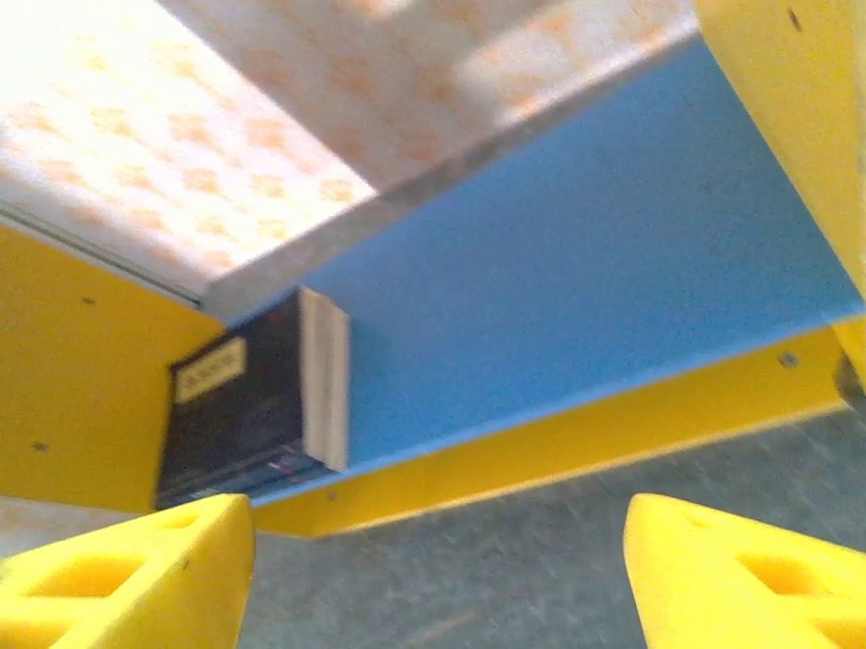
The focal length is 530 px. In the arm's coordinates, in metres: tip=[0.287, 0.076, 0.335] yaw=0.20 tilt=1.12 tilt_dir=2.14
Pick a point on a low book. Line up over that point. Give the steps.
Low book: at (237, 433)
Where the gripper would land: (699, 583)
Offset right in the image ~ -0.286 m
Offset up in the image ~ 0.112 m
Image right, in the arm's axes = (cos(yaw), sin(yaw)) = (cos(0.20), sin(0.20)) = (0.980, 0.199)
Image up, in the arm's axes = (-sin(yaw), cos(yaw)) = (-0.199, 0.980)
Move = offset right * image right + offset up * image up = -0.286 * (0.980, 0.199) + 0.112 * (-0.199, 0.980) = (-0.303, 0.053) m
Goal = tip + move = (0.287, 0.076) + (-0.303, 0.053) = (-0.016, 0.129) m
Distance to move = sqrt((-0.303)**2 + 0.053**2) = 0.308 m
Lined up already (within 0.02 m)? 0.308 >= 0.02, so no
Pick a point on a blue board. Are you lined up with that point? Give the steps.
Blue board: at (582, 271)
Where the gripper would land: (699, 583)
Offset right in the image ~ -0.024 m
Offset up in the image ~ 0.166 m
Image right, in the arm's axes = (cos(yaw), sin(yaw)) = (cos(0.20), sin(0.20)) = (0.980, 0.199)
Image up, in the arm's axes = (-sin(yaw), cos(yaw)) = (-0.199, 0.980)
Move = offset right * image right + offset up * image up = -0.024 * (0.980, 0.199) + 0.166 * (-0.199, 0.980) = (-0.057, 0.158) m
Goal = tip + move = (0.287, 0.076) + (-0.057, 0.158) = (0.230, 0.234) m
Distance to move = sqrt((-0.057)**2 + 0.158**2) = 0.168 m
Lined up (within 0.02 m)? 0.168 >= 0.02, so no
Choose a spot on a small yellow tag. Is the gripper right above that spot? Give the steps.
Small yellow tag: at (210, 368)
Where the gripper would land: (699, 583)
Offset right in the image ~ -0.338 m
Offset up in the image ~ 0.178 m
Image right, in the arm's axes = (cos(yaw), sin(yaw)) = (cos(0.20), sin(0.20)) = (0.980, 0.199)
Image up, in the arm's axes = (-sin(yaw), cos(yaw)) = (-0.199, 0.980)
Move = offset right * image right + offset up * image up = -0.338 * (0.980, 0.199) + 0.178 * (-0.199, 0.980) = (-0.367, 0.107) m
Goal = tip + move = (0.287, 0.076) + (-0.367, 0.107) = (-0.080, 0.183) m
Distance to move = sqrt((-0.367)**2 + 0.107**2) = 0.382 m
Lined up (within 0.02 m)? 0.382 >= 0.02, so no
